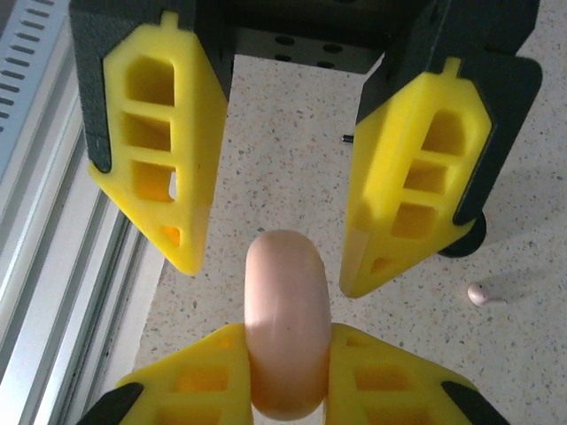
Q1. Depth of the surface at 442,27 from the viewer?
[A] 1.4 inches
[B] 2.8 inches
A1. [B]

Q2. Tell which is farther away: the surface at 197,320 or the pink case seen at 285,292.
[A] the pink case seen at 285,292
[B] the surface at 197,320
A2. [B]

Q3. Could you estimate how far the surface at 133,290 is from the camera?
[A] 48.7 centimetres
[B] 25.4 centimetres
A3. [B]

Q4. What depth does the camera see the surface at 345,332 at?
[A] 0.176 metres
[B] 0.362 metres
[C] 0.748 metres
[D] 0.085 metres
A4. [D]

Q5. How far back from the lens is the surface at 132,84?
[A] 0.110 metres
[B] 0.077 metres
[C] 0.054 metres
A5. [B]

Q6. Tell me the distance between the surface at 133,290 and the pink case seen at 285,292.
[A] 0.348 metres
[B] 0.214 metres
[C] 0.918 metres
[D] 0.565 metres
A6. [B]

